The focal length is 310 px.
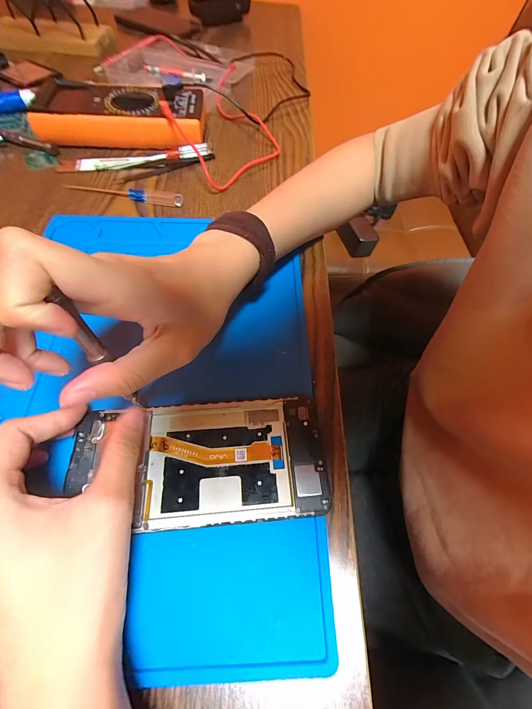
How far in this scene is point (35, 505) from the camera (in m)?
0.133

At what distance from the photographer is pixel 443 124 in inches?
9.35

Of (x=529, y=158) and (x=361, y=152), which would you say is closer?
(x=529, y=158)

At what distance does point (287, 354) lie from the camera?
23.1cm

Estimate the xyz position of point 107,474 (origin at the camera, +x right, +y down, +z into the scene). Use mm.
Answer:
(-78, 59, 150)

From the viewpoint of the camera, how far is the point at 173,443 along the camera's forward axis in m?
0.189

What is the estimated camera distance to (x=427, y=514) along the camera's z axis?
300mm

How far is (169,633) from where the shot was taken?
5.90 inches

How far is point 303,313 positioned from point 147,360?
0.139 metres

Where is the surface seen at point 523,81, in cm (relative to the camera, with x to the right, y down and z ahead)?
(16.4, -17.4, 19.5)

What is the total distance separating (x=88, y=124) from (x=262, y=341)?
0.310 m

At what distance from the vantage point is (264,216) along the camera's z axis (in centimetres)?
22.4

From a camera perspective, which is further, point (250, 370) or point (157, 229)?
point (157, 229)

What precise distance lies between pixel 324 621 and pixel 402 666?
1.125 feet

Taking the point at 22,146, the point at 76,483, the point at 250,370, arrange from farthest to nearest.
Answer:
the point at 22,146 > the point at 250,370 > the point at 76,483

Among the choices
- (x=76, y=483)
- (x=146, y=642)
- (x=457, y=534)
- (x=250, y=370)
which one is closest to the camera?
(x=146, y=642)

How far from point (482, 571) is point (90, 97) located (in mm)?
592

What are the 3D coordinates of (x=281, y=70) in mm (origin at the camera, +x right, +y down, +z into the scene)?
(25, -450, 484)

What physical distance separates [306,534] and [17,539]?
13.4cm

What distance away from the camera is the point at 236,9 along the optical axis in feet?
1.794

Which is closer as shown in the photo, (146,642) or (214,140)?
(146,642)

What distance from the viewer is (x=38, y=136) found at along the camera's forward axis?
0.329 metres

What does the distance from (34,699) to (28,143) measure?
18.15 inches
